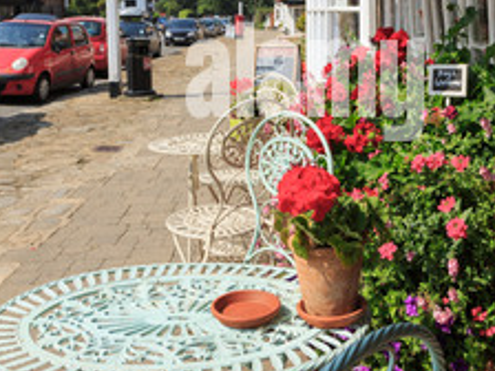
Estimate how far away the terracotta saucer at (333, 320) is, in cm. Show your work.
Opposite edges: (298, 316), (366, 312)
Real size ≈ 17.8 cm
Apparent size = √((366 - 298)² + (316 - 312)²) = 68 px
Focal length ≈ 710 px
Depth = focal length × real size / apparent size = 710 × 17.8 / 68 = 185.9 cm
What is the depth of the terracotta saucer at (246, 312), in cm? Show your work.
Opposite edges: (211, 311), (281, 307)
Real size ≈ 19.3 cm
Apparent size = √((281 - 211)² + (311 - 307)²) = 70 px
Depth = focal length × real size / apparent size = 710 × 19.3 / 70 = 195.8 cm
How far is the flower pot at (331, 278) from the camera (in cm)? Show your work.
Opposite edges: (327, 248), (327, 318)
Real size ≈ 18.4 cm
Apparent size = 318 - 248 = 70 px
Depth = focal length × real size / apparent size = 710 × 18.4 / 70 = 186.6 cm
